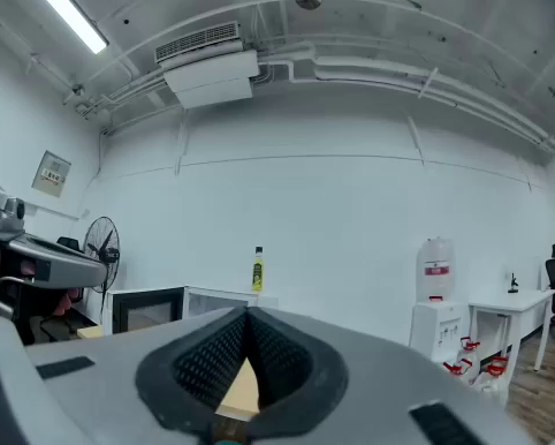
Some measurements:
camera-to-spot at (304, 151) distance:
5.3ft
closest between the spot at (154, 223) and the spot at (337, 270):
the spot at (337, 270)
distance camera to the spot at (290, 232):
4.7ft
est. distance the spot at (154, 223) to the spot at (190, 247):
1.7ft
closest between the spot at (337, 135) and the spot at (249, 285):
the spot at (249, 285)
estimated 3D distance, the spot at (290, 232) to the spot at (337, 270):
1.6ft
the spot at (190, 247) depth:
4.7ft
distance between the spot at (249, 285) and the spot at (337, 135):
5.4ft
